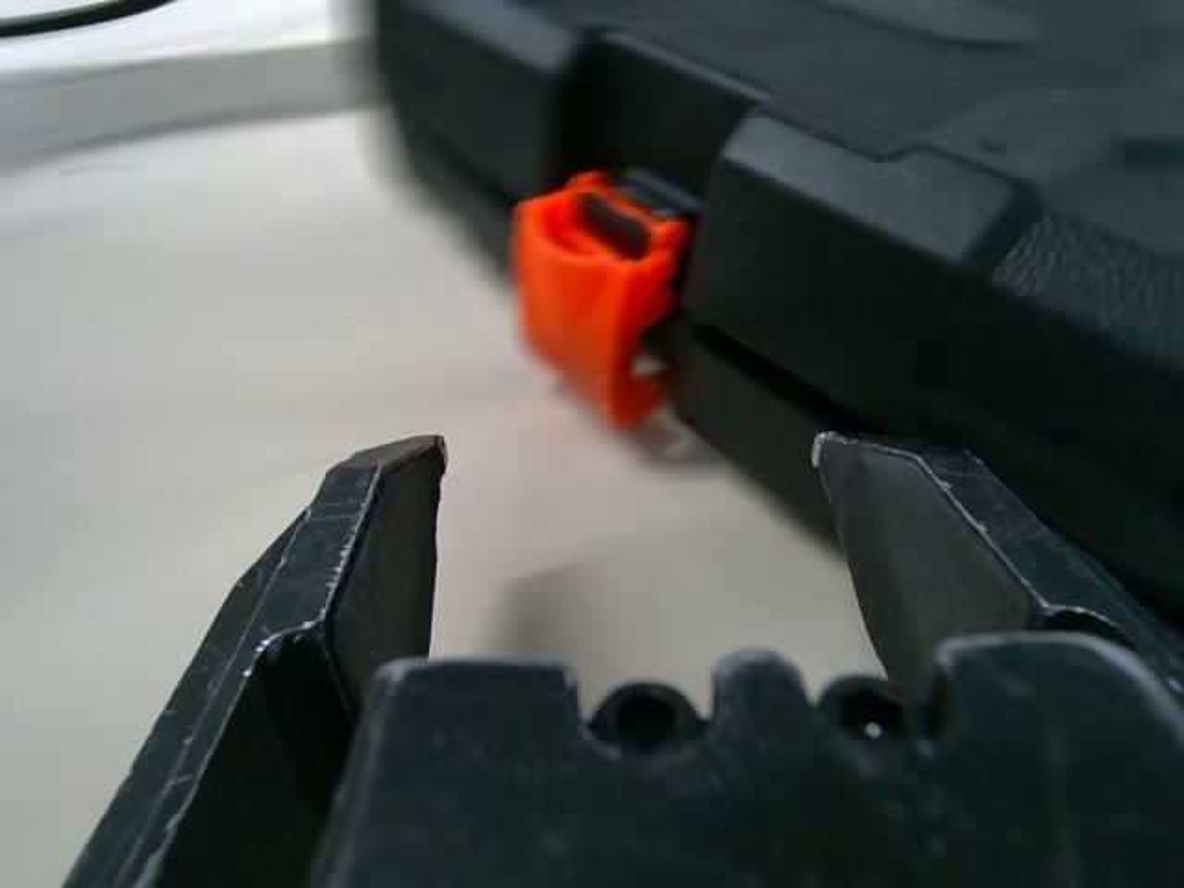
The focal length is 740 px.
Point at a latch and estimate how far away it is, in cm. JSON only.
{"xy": [596, 289], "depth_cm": 11.8}
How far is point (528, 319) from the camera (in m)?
0.131
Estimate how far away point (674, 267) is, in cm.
11.8
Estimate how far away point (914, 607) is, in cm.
8.0
